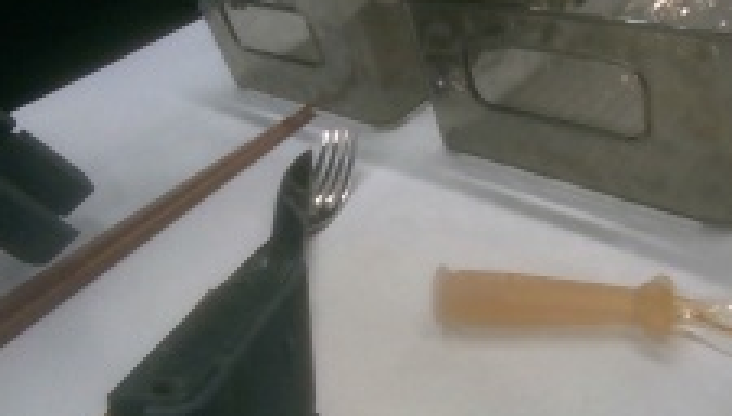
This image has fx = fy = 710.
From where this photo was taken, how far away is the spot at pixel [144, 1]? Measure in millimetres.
760
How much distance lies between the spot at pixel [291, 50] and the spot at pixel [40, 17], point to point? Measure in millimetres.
465
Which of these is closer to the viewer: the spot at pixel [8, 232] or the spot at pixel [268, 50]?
spot at pixel [8, 232]
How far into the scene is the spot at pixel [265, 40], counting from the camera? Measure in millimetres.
409
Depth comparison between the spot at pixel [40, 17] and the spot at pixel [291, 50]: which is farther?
spot at pixel [40, 17]
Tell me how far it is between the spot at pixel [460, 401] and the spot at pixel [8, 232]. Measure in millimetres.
209
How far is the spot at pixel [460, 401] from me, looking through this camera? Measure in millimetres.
218
